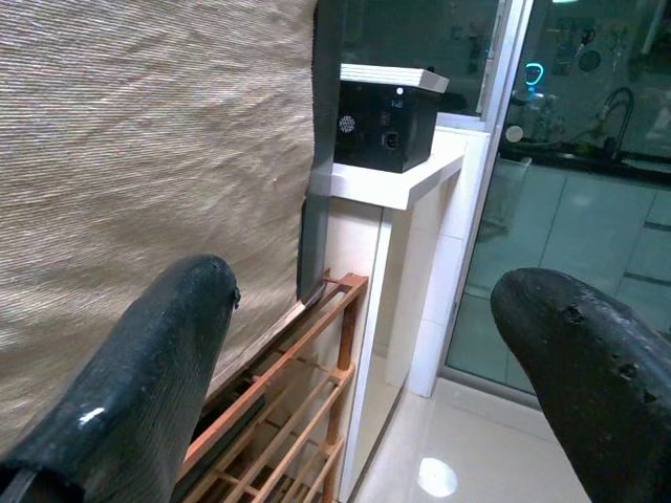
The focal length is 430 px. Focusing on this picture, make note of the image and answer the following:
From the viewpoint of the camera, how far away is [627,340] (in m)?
0.066

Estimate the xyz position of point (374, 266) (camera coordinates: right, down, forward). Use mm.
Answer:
(62, 39, 683)

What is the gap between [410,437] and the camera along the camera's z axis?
105.7 cm

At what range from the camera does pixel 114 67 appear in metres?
0.217

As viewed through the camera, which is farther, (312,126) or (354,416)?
(354,416)

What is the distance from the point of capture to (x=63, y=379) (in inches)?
9.11

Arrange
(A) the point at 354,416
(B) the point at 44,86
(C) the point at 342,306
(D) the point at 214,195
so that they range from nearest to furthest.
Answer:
1. (B) the point at 44,86
2. (D) the point at 214,195
3. (C) the point at 342,306
4. (A) the point at 354,416

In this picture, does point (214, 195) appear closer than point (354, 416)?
Yes

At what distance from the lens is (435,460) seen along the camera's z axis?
39.65 inches

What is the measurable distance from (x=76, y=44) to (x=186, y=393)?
19.9cm

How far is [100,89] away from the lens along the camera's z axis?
21.3 cm

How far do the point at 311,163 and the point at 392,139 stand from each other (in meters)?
0.279

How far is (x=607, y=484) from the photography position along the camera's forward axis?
6.9 centimetres

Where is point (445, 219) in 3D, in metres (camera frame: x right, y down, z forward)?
(0.263, -0.055, 1.020)

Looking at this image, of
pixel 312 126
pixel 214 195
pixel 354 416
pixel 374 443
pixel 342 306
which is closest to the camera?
pixel 214 195

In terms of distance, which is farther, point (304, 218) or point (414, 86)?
point (414, 86)

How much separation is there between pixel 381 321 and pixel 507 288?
0.652 meters

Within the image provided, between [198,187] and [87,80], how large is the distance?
0.311ft

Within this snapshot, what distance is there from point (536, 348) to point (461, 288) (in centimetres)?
105.3

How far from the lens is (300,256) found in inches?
18.34

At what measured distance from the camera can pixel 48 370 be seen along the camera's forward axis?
0.224m

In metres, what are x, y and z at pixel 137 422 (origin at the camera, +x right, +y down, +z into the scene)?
(-0.027, 0.025, 0.058)

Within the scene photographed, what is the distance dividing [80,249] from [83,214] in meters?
0.019
